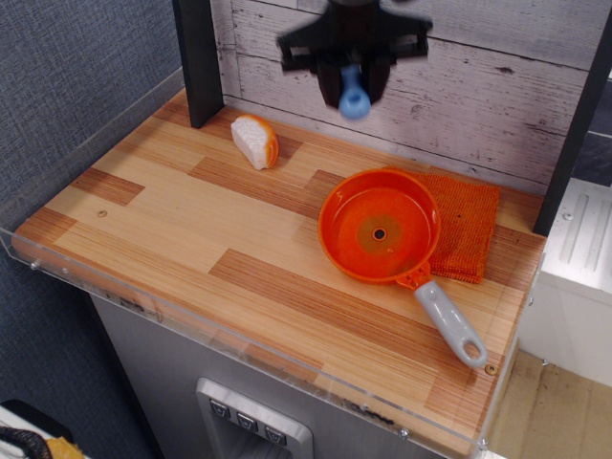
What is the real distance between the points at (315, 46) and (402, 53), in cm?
6.3
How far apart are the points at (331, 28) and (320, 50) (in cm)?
1.6
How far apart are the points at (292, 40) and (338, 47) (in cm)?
3.2
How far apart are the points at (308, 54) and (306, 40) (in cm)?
1.9
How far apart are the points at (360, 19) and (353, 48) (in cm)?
2.3
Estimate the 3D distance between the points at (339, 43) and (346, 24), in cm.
1.7
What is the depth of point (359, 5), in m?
0.34
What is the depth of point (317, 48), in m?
0.39
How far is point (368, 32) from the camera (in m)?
0.38
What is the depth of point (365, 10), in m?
0.36
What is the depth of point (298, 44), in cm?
38.9
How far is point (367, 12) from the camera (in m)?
0.36
